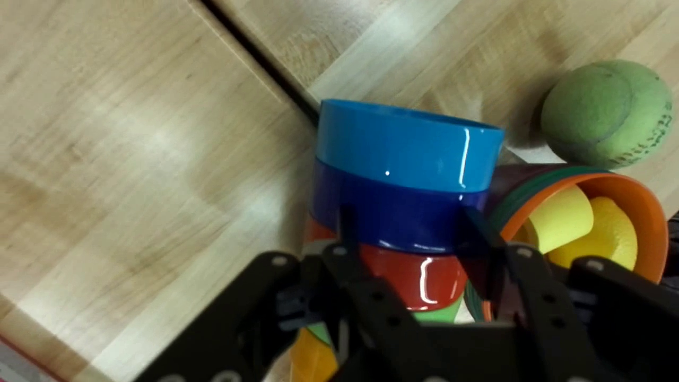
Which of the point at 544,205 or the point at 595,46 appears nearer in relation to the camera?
the point at 544,205

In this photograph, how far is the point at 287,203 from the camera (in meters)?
0.237

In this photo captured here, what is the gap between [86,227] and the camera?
0.705ft

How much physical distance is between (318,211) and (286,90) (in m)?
0.084

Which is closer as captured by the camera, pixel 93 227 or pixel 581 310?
pixel 581 310

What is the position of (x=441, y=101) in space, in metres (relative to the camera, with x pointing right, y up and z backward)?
(0.063, 0.056, -0.242)

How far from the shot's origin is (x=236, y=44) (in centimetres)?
20.8

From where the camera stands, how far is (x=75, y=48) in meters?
0.189

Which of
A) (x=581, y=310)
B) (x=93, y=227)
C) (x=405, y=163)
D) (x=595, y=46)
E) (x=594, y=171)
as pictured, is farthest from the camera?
(x=595, y=46)

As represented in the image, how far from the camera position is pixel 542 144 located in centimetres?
27.1

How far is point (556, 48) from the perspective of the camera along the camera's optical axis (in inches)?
9.90

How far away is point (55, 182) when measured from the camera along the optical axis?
20.4cm

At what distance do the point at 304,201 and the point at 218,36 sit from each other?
0.339 feet

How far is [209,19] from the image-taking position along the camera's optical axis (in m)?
0.200

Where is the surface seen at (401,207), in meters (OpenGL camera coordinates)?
(0.025, -0.007, -0.158)

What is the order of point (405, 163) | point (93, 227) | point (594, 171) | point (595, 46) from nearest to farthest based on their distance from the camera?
point (405, 163) → point (594, 171) → point (93, 227) → point (595, 46)

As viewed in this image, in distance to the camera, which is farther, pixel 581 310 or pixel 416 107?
pixel 416 107

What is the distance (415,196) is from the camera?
0.156 meters

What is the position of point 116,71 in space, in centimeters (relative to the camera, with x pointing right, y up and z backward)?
(-11.2, 6.0, -19.6)

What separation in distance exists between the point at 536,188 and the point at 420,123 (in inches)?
2.99

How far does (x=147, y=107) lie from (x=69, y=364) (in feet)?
0.541

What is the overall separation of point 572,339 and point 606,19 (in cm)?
25.9

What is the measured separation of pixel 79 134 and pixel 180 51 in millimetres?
67
